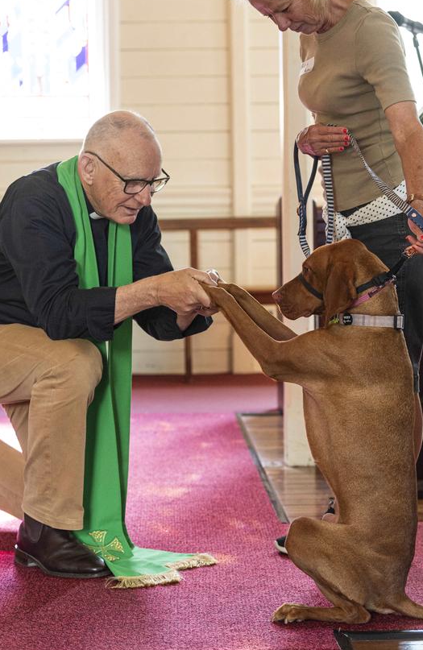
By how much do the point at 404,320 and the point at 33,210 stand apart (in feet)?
3.35

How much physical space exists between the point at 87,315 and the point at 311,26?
3.17ft

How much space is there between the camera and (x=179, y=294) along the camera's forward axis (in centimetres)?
230

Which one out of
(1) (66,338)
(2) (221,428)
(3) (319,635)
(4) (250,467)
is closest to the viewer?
(3) (319,635)

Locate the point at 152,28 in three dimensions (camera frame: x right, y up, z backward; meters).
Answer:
(-0.39, 1.97, -5.96)

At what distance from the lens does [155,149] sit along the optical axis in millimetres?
2365

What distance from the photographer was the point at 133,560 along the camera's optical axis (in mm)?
2429

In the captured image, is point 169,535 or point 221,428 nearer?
point 169,535

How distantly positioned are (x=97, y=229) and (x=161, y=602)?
1.02 meters

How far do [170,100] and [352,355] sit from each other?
425 cm

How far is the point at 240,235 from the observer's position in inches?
237

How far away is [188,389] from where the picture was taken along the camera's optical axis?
18.3 feet

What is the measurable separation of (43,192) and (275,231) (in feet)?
12.3

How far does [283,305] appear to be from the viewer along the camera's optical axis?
227 centimetres

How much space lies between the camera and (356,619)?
201 cm

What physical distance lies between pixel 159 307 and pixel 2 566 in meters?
0.83

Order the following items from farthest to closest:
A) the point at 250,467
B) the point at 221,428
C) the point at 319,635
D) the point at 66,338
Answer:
the point at 221,428 → the point at 250,467 → the point at 66,338 → the point at 319,635

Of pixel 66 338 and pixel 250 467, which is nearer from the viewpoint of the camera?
pixel 66 338

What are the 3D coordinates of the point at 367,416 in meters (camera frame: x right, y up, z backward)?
(0.36, -0.21, -2.09)

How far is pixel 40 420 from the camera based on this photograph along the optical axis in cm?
233

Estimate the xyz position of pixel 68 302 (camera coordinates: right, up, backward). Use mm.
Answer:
(-364, 58, -2302)

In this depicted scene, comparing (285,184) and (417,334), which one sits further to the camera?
(285,184)

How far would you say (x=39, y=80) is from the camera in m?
6.12
